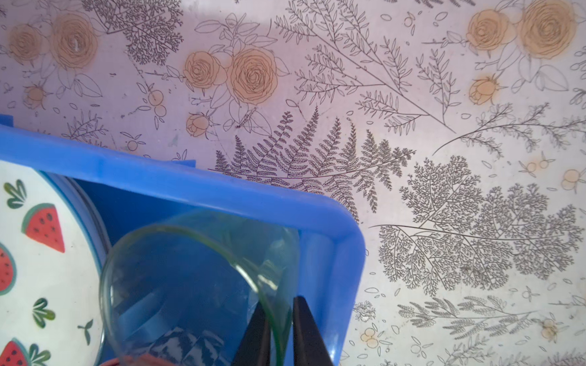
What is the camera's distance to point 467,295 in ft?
0.640

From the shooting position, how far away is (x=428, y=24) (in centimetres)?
17.2

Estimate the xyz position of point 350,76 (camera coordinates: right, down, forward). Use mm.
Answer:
(43, -77, 176)

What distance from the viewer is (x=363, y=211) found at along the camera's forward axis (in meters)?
0.187

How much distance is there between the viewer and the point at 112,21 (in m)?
0.170

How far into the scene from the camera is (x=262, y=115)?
7.03 inches

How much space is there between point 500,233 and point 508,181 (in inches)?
1.56

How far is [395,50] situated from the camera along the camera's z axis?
0.570ft

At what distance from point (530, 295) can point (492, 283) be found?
1.25 inches

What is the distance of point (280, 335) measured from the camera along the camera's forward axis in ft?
0.283

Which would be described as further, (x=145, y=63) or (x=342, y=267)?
(x=145, y=63)

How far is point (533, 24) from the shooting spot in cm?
17.2

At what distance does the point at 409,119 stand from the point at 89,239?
23.4 centimetres

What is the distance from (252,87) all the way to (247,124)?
0.027m

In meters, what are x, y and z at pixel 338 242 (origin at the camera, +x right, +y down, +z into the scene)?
(0.017, 0.021, 0.088)

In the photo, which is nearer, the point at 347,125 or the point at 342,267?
the point at 342,267

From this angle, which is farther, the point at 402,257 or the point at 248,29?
the point at 402,257

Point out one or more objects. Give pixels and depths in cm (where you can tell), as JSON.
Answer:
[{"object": "green glass tumbler", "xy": [190, 282]}, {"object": "bright blue rectangular plastic bin", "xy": [207, 185], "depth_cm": 8.6}]
